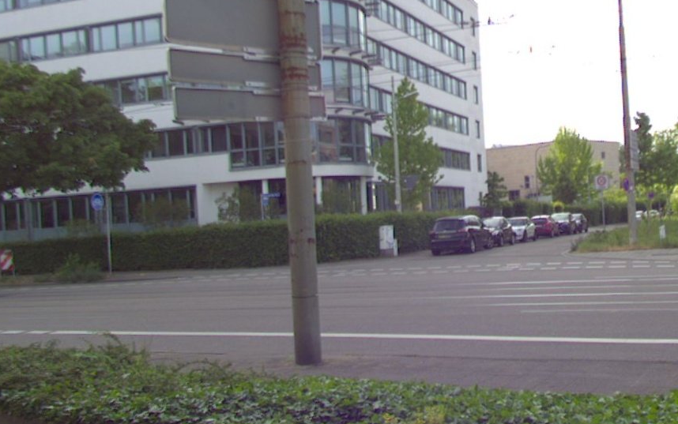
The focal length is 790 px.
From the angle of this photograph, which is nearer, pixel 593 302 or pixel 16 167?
pixel 593 302

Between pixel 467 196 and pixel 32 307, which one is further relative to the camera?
pixel 467 196

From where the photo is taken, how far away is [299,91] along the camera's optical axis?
947 centimetres

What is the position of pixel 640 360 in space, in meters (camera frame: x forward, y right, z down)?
(8.77, 3.51, 1.68)

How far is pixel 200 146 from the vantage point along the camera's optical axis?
4451cm

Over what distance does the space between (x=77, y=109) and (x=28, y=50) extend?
1882 centimetres

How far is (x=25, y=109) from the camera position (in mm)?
31828

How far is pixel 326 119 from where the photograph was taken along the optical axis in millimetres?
10150

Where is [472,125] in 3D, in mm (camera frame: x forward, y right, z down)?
(71162, 12294, -7763)

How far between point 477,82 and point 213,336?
62906 mm

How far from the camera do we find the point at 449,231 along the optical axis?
3353 centimetres

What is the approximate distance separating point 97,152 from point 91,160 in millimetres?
819

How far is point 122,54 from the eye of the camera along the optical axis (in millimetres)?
46663

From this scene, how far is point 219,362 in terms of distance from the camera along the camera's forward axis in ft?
34.8

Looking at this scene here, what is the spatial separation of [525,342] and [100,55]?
41345 millimetres

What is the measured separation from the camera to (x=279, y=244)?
32.9 m

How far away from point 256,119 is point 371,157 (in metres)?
36.0

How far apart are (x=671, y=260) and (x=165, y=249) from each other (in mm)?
20957

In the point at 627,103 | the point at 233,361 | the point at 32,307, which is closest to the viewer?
the point at 233,361

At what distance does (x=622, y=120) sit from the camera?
95.8 feet

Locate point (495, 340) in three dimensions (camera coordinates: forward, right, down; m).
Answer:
(10.99, 2.22, 1.78)

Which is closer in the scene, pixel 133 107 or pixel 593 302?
pixel 593 302

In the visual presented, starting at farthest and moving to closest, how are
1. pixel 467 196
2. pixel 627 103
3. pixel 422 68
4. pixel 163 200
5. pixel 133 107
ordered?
pixel 467 196 → pixel 422 68 → pixel 133 107 → pixel 163 200 → pixel 627 103
